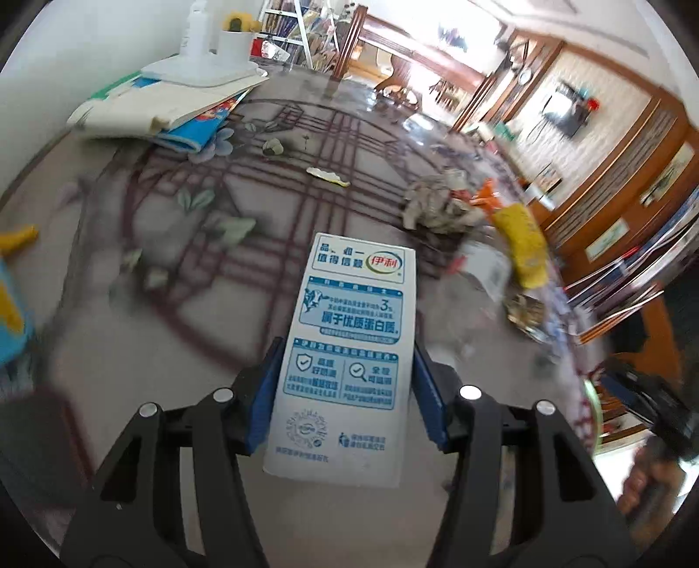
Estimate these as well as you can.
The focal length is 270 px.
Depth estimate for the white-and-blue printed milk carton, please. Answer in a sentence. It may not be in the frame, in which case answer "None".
It's 4.0 in away.
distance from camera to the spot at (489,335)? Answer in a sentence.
It's roughly 9.6 in from the lens.
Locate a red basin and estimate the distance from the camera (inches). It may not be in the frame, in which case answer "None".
None
